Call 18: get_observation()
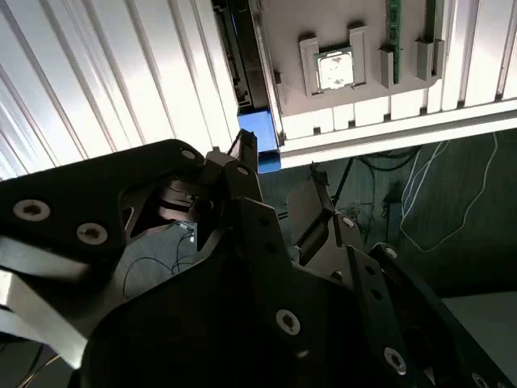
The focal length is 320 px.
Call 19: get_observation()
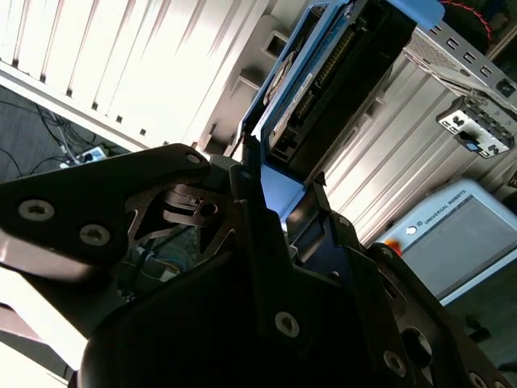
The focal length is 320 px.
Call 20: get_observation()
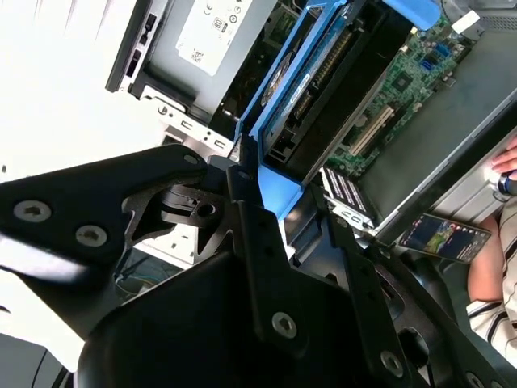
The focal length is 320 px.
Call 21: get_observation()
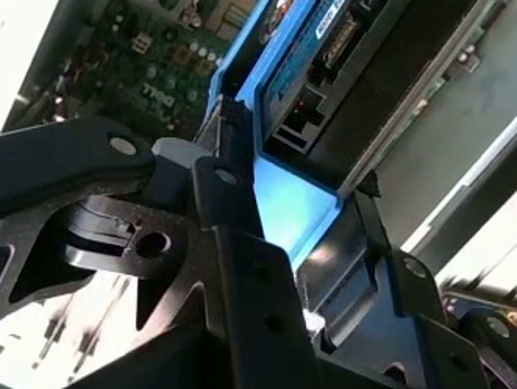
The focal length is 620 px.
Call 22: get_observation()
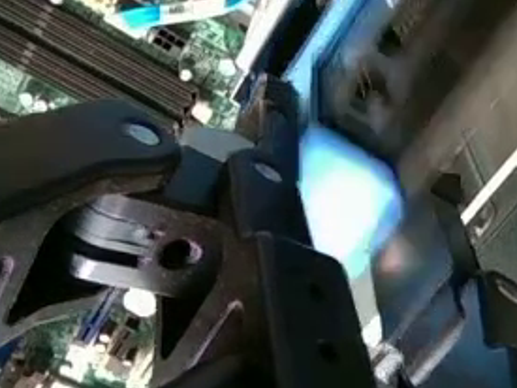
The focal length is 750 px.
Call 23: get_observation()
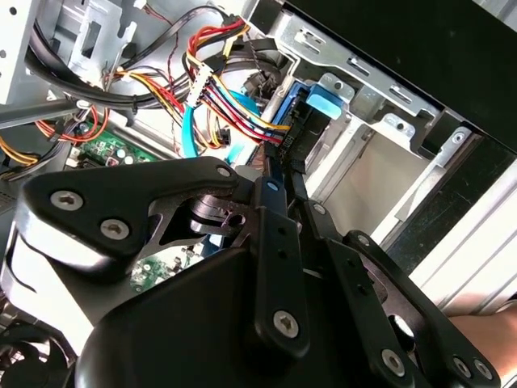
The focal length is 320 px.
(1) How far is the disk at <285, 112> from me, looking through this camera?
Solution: Approximately 16.3 centimetres.
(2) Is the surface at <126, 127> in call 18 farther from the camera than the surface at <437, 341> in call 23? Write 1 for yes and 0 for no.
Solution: 1
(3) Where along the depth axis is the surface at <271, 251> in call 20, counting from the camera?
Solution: Approximately 8.4 centimetres.
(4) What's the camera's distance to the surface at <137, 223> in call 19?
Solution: Approximately 9.4 centimetres.
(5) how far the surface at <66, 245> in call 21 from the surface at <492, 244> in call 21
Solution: Approximately 52.5 centimetres.
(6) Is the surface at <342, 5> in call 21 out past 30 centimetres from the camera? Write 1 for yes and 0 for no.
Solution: 0
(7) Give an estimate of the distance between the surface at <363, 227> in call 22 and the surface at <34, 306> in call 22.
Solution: Approximately 7.3 centimetres.
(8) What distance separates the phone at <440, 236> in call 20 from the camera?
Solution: Approximately 58.3 centimetres.
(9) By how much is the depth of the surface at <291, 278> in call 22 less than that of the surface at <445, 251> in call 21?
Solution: 27.2 centimetres.
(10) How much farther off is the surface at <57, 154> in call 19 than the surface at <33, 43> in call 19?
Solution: Approximately 98.2 centimetres.
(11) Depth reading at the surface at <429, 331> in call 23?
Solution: Approximately 9.0 centimetres.
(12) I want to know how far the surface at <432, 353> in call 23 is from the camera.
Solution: Approximately 8.5 centimetres.
